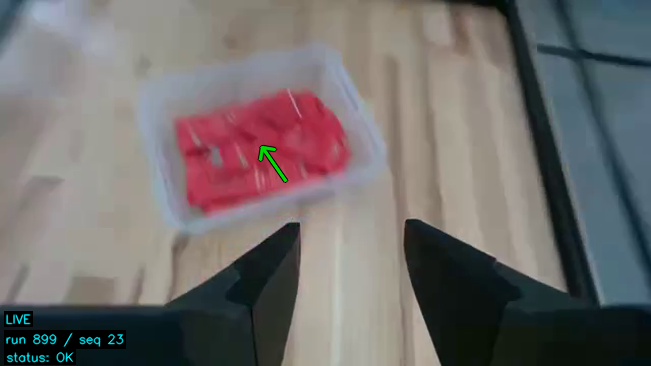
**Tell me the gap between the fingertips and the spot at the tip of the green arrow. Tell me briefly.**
Close to 29.4 centimeters.

